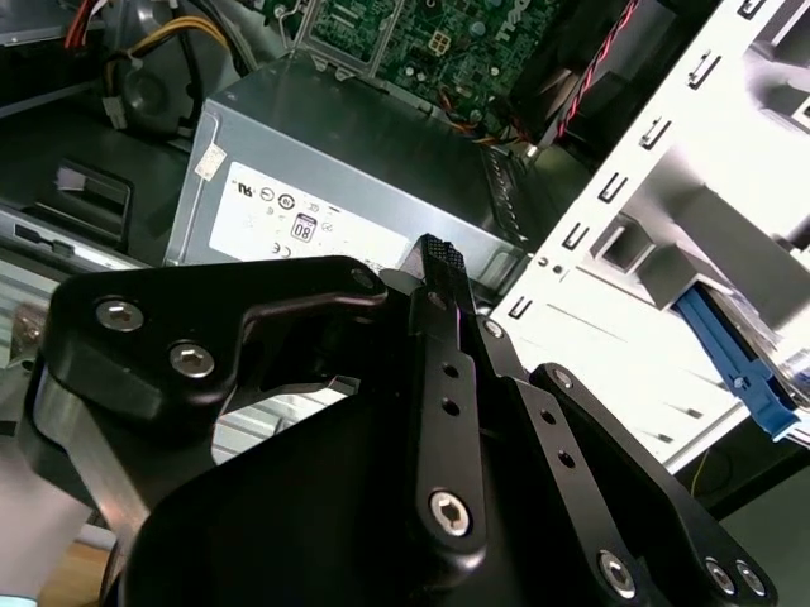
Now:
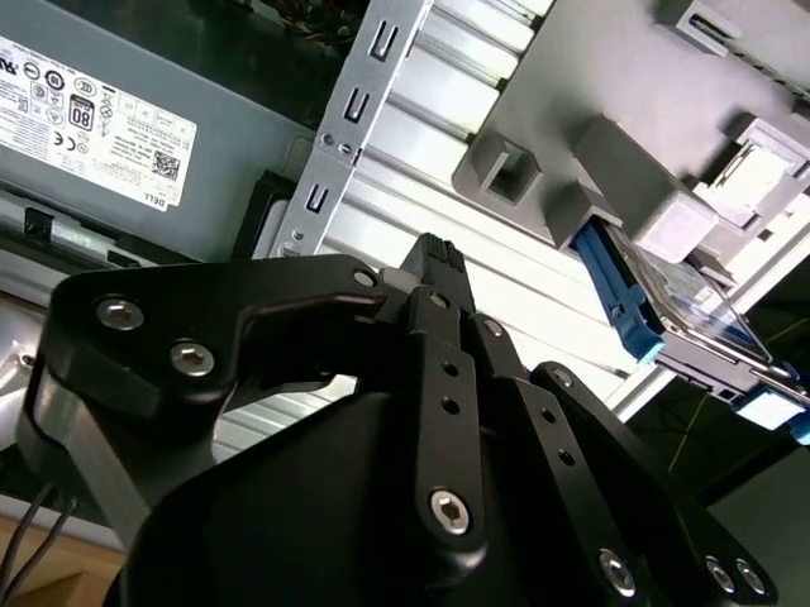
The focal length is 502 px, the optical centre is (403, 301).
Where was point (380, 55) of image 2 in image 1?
[606, 197]
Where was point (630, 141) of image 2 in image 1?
[747, 221]
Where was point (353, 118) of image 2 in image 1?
[570, 245]
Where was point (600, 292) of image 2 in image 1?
[714, 358]
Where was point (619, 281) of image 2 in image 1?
[737, 352]
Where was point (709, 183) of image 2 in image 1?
[802, 249]
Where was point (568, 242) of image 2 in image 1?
[671, 304]
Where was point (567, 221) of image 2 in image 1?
[669, 285]
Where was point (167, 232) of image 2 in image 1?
hidden
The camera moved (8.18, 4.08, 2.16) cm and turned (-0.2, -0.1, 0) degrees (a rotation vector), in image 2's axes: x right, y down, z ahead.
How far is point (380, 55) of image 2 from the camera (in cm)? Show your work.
Same point in image 1: (606, 197)
Lens distortion: small
With the camera's turn undone = (606, 197) rotated by (0.2, 0.1, 0) degrees = (607, 195)
Disparity in x = 607 - 380 = 227 px
Pixels from centre = 607 - 403 = 204 px
Depth = (focal length * move right - pixels from centre * move ahead) / disparity = (502 * 8.18 - 204 * 2.16) / 227 = (4106.36 - 440.64) / 227 = 3665.72 / 227 = 16.1 cm
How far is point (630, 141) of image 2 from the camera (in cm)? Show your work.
Same point in image 1: (747, 221)
Lens distortion: small
With the camera's turn undone = (747, 221) rotated by (0.2, 0.1, 0) degrees = (748, 219)
Disparity in x = 748 - 630 = 118 px
Pixels from centre = 748 - 403 = 345 px
Depth = (focal length * move right - pixels from centre * move ahead) / disparity = (502 * 8.18 - 345 * 2.16) / 118 = (4106.36 - 745.2) / 118 = 3361.16 / 118 = 28.5 cm
